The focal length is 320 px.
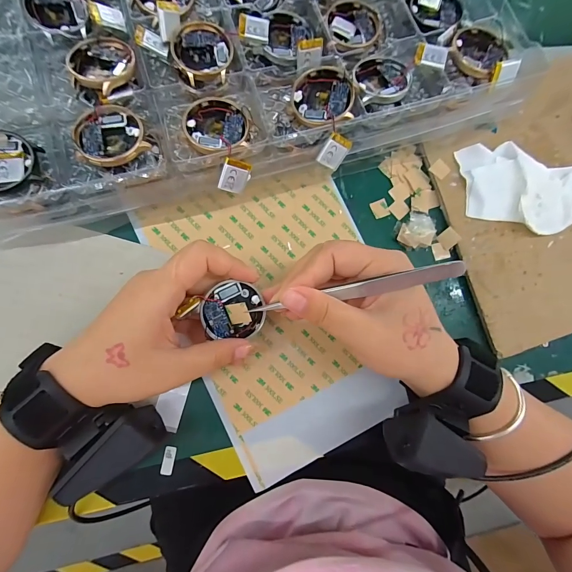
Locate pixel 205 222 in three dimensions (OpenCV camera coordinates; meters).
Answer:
(-0.067, -0.052, 0.266)

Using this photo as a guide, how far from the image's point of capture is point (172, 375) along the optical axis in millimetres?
186

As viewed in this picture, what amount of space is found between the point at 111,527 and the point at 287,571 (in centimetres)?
94.5

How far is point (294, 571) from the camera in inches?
7.48

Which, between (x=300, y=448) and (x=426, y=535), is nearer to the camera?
(x=300, y=448)

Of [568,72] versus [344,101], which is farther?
[568,72]

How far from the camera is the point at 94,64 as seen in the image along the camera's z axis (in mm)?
230

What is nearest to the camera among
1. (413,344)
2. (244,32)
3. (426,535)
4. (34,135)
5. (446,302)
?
(413,344)

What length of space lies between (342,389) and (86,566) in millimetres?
1040

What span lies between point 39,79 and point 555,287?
0.44 metres

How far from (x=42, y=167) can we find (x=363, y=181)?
0.24 metres

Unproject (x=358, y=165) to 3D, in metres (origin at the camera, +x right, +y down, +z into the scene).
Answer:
(0.064, -0.109, 0.296)

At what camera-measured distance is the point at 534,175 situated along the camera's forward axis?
29.1 centimetres

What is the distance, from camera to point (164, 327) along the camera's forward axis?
189 mm

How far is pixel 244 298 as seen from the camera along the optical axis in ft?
0.73

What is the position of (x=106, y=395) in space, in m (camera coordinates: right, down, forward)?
(-0.105, 0.064, 0.182)

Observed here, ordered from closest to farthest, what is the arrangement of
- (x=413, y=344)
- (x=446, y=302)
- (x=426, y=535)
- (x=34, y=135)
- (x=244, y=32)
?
1. (x=413, y=344)
2. (x=34, y=135)
3. (x=244, y=32)
4. (x=446, y=302)
5. (x=426, y=535)

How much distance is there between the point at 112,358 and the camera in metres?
0.18

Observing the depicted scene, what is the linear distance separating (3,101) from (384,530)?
0.49 metres

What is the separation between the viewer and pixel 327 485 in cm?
33.0

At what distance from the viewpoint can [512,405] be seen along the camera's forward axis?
22.2 centimetres

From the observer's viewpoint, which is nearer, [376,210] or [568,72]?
[376,210]

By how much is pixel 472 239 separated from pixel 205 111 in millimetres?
244
